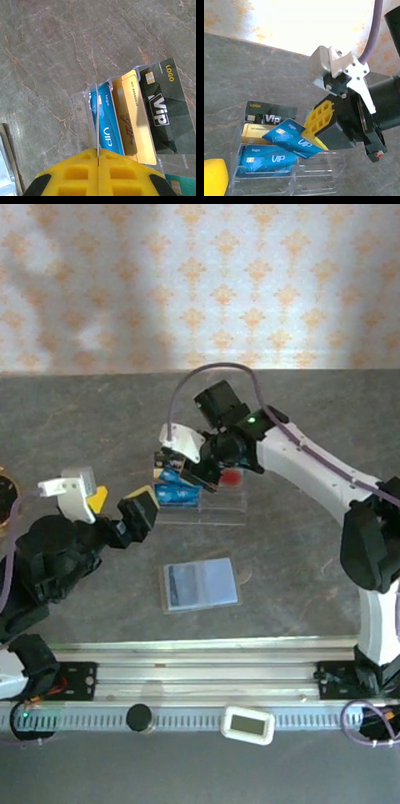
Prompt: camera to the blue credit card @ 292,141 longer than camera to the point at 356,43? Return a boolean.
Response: false

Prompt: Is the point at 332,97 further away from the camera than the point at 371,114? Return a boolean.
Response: true

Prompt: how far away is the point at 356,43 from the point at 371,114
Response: approx. 58 centimeters

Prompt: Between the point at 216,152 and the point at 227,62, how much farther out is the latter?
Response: approx. 17 centimeters

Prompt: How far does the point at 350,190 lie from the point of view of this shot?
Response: approx. 43 centimeters

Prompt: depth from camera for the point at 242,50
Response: approx. 60 centimeters

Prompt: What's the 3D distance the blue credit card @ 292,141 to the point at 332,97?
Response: approx. 8 centimeters

